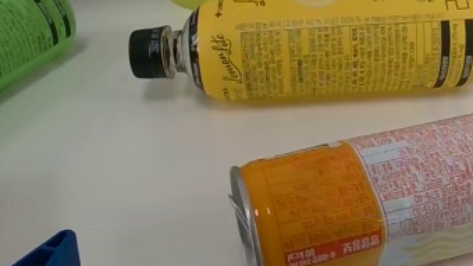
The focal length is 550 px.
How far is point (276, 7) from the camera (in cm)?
30.7
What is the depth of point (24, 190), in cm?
28.1
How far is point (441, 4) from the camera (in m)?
0.30
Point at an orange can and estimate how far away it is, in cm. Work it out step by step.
Pixel: (345, 212)
Endpoints: (397, 129), (429, 262)
Apparent size = √((429 - 397)² + (262 - 129)²) = 137 px
True size ≈ 5.1 cm
Depth = focal length · true size / apparent size = 550 · 5.1 / 137 = 20.5 cm
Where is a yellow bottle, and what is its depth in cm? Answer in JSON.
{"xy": [413, 35], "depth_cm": 30.0}
